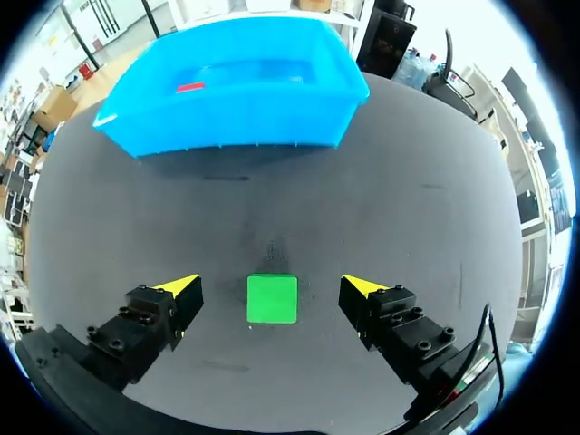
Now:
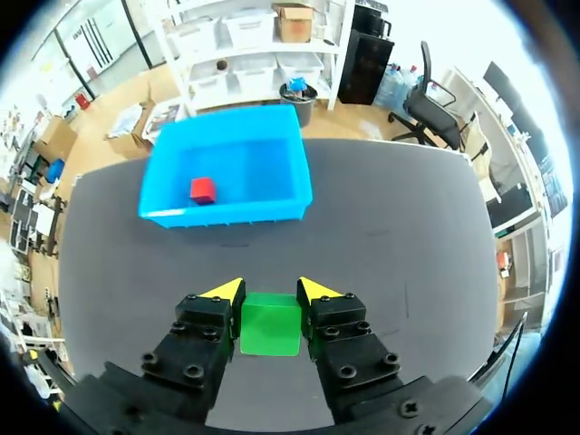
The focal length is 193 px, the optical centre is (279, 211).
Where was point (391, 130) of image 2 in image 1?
hidden
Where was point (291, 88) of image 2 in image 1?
hidden
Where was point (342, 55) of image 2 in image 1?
[361, 30]
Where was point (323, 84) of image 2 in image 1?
hidden
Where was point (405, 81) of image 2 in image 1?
[424, 67]
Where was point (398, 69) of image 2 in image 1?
[417, 55]
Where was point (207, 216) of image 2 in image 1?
[188, 122]
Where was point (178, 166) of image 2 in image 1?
[168, 88]
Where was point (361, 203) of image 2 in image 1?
[409, 146]
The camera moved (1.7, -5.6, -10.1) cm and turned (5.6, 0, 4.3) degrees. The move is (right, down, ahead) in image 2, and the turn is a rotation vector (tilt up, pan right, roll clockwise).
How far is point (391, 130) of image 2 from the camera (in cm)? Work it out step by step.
Match in image 1: hidden, so can't triangulate
Estimated depth ≈ 128.7 cm
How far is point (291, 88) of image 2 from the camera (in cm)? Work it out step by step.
Match in image 1: hidden, so can't triangulate
Estimated depth ≈ 107.1 cm
